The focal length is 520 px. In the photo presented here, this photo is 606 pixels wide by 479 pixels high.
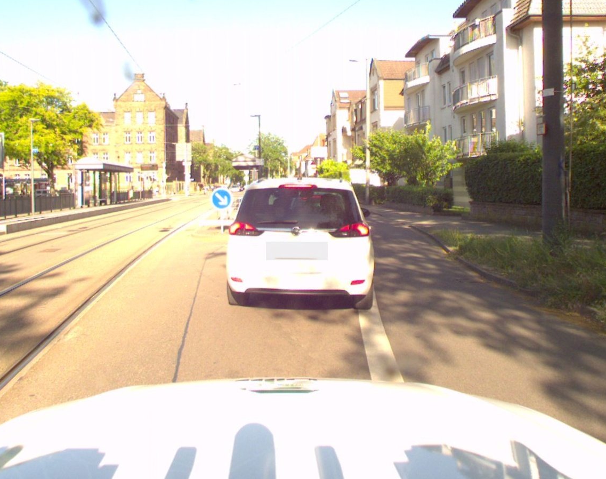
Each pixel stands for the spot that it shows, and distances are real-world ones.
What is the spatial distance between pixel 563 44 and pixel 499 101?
1797 cm

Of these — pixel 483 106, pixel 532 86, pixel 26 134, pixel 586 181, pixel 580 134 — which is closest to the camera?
pixel 586 181

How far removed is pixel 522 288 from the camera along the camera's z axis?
777 cm

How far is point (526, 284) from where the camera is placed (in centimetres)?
775

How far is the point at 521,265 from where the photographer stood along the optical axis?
8.47 m

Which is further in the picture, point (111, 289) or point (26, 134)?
point (26, 134)

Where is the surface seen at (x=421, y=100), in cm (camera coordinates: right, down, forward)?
(840, -992, 3678)

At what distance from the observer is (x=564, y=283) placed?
677 cm

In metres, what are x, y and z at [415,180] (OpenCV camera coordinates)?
(6.24, -3.40, 29.30)

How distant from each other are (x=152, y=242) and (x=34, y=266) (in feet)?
13.6

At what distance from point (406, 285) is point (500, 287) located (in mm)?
1350

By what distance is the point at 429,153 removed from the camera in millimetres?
28862

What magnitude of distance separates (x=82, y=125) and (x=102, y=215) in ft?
106

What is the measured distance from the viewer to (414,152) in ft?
91.9

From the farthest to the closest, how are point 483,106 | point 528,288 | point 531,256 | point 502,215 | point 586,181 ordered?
point 483,106 → point 502,215 → point 586,181 → point 531,256 → point 528,288

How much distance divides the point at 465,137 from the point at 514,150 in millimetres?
8917

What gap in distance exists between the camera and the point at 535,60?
23.5 metres

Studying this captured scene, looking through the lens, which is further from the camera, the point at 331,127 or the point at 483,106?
the point at 331,127

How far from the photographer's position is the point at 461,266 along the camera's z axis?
10.1 metres

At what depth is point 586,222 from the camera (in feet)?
43.1

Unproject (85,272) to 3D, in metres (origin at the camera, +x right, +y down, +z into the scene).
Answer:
(-3.89, 0.57, 9.06)

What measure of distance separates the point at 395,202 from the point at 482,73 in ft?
26.7

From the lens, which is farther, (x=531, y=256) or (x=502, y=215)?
(x=502, y=215)
